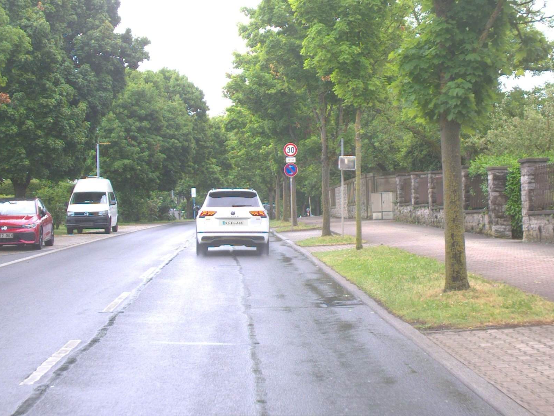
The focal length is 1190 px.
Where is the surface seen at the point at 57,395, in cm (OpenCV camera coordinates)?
(-159, 134, 859)

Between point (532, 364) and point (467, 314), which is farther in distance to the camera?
point (467, 314)

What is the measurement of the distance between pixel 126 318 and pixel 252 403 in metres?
5.81

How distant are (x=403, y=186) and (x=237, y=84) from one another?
40.4ft

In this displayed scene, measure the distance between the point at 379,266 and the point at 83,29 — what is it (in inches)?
1404

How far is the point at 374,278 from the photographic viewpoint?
18.4 meters

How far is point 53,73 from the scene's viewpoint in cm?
4488

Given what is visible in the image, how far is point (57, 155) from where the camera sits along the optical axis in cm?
4559

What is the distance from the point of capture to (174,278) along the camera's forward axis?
1971cm

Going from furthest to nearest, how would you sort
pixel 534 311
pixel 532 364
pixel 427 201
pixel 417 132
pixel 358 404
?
pixel 417 132, pixel 427 201, pixel 534 311, pixel 532 364, pixel 358 404

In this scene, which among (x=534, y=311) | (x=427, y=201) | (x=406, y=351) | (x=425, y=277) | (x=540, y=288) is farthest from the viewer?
(x=427, y=201)

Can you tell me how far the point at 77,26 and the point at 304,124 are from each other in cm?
1103

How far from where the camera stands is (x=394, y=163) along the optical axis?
64.5m

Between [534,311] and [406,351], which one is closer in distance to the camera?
[406,351]

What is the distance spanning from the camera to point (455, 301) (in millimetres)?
13776

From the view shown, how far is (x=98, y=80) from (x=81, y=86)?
240 inches

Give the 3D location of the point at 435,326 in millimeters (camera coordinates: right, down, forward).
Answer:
(1662, 1237, 12493)

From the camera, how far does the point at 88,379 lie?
30.8 feet

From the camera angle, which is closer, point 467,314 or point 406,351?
point 406,351

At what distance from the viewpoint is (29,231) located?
3213cm

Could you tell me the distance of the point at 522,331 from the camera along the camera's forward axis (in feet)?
38.5

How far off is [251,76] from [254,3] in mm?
17461

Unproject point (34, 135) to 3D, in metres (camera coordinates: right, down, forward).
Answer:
(-9.08, -2.70, 44.40)
